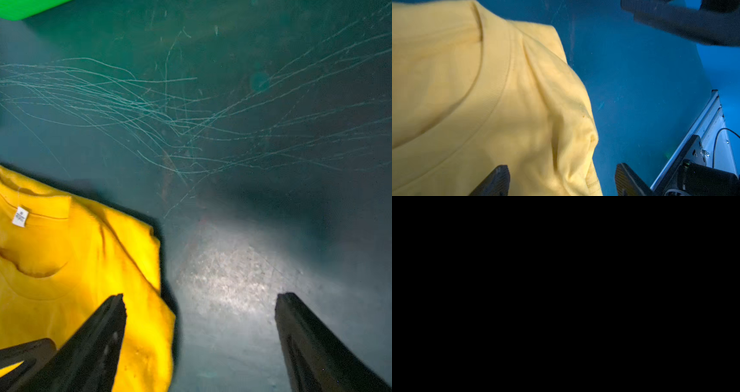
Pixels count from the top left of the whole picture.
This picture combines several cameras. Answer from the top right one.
Ignoring left-right and up-down, how far ahead of the fingers along the gripper's axis is the rail at pixel (689,134)?

15.0 cm

Give me the in-plane correction for aiming the gripper at the yellow tee at pixel (448,101).

left 7.9 cm, then up 3.0 cm

Camera view: the rail at pixel (689,134) left or right of the gripper?

right

Along the approach axis, how far is the yellow tee at pixel (448,101) ahead of the jaws?

1.8 cm

